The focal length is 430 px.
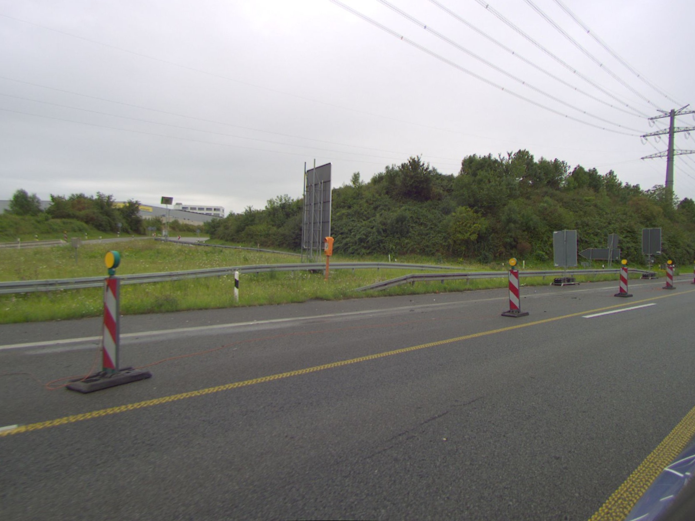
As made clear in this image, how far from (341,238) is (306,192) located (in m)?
35.1

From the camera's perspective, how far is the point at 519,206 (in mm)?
54673

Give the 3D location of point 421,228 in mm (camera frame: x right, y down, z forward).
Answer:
(9754, -4111, 57228)

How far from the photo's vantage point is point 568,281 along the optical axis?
80.4 feet

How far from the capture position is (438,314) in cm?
1101

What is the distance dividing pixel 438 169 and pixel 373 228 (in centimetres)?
1394

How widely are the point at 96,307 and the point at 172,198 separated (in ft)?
158

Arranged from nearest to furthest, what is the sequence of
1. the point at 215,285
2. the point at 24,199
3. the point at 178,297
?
the point at 178,297
the point at 215,285
the point at 24,199

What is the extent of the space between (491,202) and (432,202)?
327 inches

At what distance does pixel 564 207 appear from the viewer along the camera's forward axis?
57.4 meters

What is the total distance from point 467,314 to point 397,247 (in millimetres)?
44900

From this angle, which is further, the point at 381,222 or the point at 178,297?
the point at 381,222

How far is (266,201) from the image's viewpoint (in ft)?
237

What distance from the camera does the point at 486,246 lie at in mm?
54759

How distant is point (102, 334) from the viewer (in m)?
7.66

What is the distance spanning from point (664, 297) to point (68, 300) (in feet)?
66.3

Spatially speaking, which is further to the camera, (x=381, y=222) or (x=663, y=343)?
(x=381, y=222)

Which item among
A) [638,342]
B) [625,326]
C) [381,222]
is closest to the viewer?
[638,342]

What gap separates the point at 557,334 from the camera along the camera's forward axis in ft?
27.7

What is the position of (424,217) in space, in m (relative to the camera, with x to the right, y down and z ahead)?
(10.53, -5.74, 59.64)

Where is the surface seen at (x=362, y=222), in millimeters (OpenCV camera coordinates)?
(2103, -5085, 59986)

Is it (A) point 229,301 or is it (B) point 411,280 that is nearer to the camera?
(A) point 229,301

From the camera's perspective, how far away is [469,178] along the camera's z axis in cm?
5838
